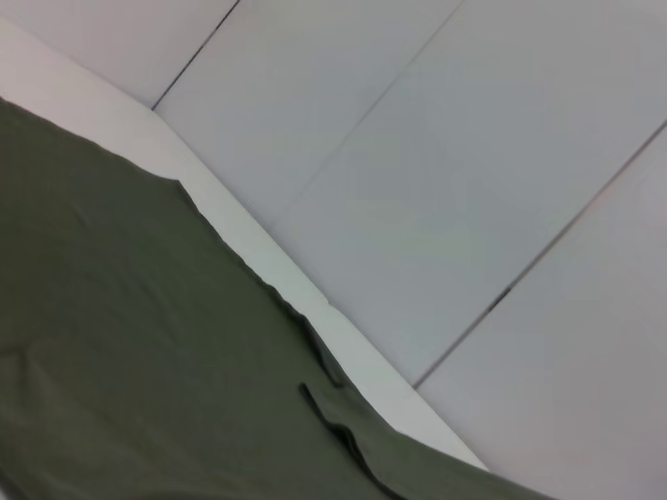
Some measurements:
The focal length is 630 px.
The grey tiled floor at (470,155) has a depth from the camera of 100 centimetres.
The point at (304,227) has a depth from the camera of 111 centimetres.
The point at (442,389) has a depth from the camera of 93 centimetres.
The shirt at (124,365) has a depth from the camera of 39 centimetres.
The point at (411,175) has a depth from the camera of 104 centimetres.
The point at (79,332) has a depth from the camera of 39 centimetres.
